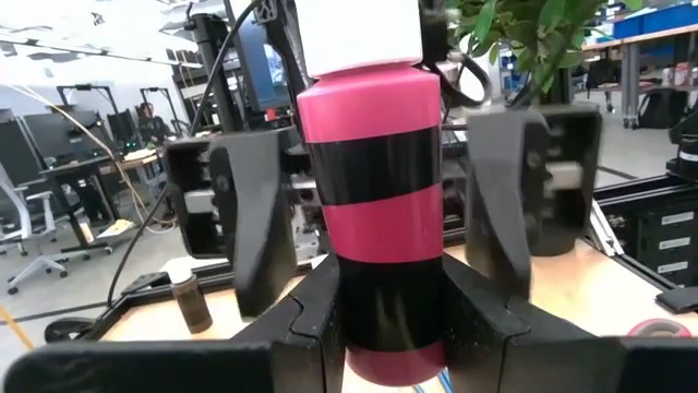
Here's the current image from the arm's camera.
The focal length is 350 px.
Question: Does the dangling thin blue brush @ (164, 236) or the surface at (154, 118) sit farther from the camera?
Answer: not in the image

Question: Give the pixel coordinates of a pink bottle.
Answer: (381, 207)

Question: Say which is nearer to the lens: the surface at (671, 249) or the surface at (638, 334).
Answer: surface at (638, 334)

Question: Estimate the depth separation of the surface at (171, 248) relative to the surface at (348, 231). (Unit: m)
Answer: 3.38

